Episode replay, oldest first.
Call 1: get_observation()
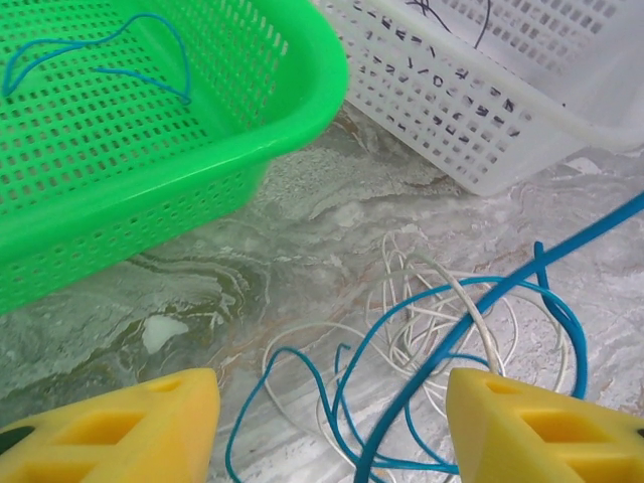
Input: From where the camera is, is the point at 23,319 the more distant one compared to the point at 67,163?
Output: No
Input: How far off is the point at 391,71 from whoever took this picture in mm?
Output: About 249 millimeters
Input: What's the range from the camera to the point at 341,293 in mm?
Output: About 232 millimeters
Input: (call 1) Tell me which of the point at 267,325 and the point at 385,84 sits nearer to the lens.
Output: The point at 267,325
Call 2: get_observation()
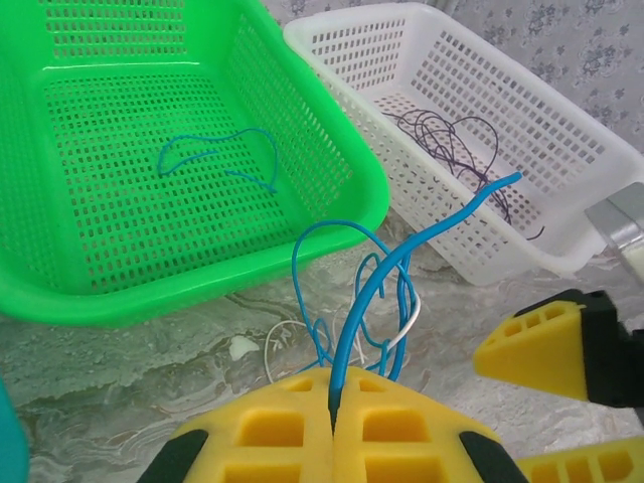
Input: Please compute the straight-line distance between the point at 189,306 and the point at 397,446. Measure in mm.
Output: About 272 millimeters
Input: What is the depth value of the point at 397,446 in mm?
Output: About 59 millimeters
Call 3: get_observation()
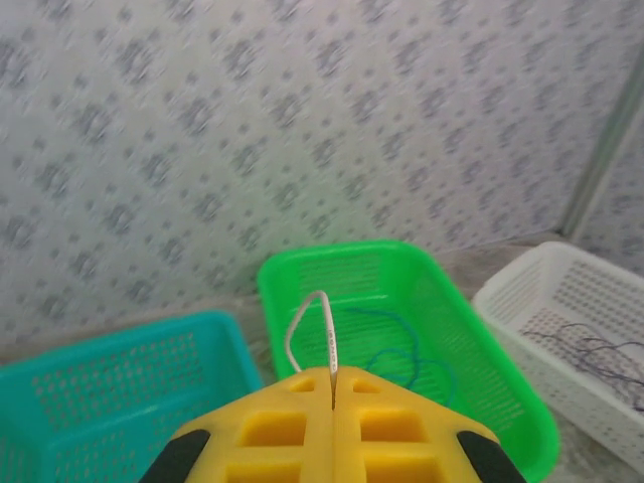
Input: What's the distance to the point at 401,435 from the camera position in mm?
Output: About 72 millimeters
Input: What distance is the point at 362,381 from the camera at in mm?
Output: About 82 millimeters
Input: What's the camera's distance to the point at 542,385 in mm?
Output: About 495 millimeters
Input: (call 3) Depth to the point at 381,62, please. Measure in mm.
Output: About 536 millimeters
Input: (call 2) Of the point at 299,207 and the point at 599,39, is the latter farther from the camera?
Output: Yes
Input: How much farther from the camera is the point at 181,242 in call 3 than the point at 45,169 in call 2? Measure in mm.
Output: 246 millimeters
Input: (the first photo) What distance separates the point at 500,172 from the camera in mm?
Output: About 254 millimeters
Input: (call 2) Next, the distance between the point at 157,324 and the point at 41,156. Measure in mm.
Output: About 185 millimeters
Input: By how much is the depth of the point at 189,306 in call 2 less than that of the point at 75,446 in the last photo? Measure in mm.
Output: 130 millimeters
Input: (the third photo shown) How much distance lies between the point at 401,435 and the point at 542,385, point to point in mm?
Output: About 517 millimeters
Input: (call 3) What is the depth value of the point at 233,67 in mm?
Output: About 472 millimeters
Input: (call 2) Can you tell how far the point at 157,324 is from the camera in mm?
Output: About 291 millimeters
